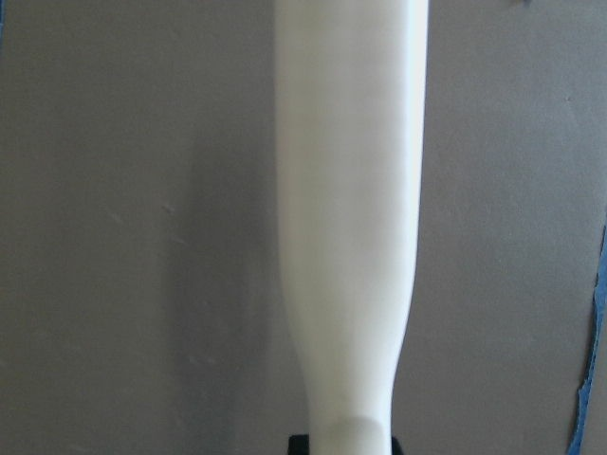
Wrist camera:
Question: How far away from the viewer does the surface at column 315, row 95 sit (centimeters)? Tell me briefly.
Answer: Roughly 12.3 cm from the viewpoint.

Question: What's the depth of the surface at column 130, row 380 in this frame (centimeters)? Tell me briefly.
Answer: I'd say 26.9 cm.

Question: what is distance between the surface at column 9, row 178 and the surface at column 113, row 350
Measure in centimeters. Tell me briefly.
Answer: It's about 11.8 cm.

